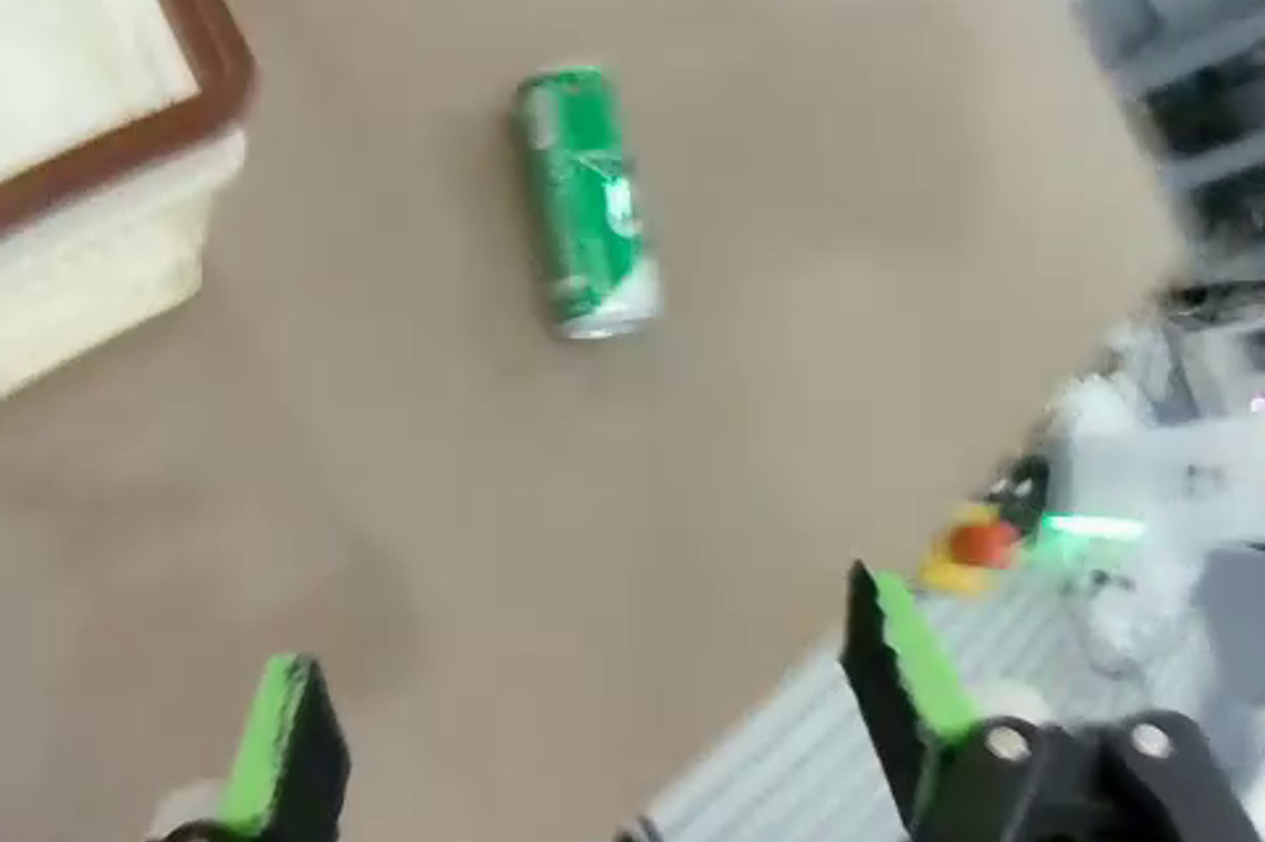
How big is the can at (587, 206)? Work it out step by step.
True span ~ 14.0 cm
Opposite edges: (559, 66), (613, 333)
Apparent span = sqrt((613 - 559)**2 + (333 - 66)**2) = 272 px
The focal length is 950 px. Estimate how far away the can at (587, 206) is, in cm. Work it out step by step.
Depth = focal length * true span / apparent span = 950 * 14.0 / 272 = 48.9 cm
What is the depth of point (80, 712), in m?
0.370
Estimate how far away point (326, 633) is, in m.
0.419
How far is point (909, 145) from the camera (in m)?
0.627
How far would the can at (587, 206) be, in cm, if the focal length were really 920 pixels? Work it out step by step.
Depth = focal length * true span / apparent span = 920 * 14.0 / 272 = 47.4 cm
